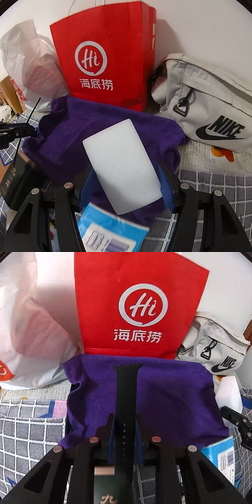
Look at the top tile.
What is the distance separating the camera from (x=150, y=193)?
0.292 ft

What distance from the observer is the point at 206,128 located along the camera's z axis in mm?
210

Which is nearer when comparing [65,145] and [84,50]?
[84,50]

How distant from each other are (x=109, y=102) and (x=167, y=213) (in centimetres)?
27.6

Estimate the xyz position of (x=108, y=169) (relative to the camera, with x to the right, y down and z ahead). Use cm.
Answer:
(-1.4, 3.6, 9.4)

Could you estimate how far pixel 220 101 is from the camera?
173 millimetres

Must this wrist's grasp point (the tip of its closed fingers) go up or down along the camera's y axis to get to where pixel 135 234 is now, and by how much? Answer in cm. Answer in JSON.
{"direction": "down", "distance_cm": 8.8}

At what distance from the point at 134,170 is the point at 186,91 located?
0.638ft

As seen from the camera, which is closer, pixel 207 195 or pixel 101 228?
pixel 207 195

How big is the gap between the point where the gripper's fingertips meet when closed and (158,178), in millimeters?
41

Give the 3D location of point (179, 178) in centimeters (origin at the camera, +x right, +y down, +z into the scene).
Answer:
(10.3, 9.9, 19.6)

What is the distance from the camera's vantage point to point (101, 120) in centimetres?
30.4

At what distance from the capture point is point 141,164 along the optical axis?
9.6cm

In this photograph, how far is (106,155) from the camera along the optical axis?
0.099 metres

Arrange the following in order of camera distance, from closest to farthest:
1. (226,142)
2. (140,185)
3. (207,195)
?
(207,195) < (140,185) < (226,142)

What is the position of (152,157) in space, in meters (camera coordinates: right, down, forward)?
(0.053, 0.061, 0.225)

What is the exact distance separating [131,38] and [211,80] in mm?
163

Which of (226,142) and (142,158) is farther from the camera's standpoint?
(226,142)

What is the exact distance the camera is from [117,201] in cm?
9.0

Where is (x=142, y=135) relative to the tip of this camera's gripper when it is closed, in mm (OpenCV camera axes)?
(34, -22, 132)

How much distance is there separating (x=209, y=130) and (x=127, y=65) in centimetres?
21.4

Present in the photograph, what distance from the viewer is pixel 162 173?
0.295 feet

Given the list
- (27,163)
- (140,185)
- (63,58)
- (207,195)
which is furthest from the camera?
(63,58)

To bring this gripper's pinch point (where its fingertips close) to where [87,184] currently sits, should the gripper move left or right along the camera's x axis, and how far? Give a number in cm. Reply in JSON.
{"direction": "left", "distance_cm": 3.1}

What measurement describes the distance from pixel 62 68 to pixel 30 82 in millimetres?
103

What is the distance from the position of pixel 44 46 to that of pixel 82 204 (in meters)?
0.424

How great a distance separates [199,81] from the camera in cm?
18.1
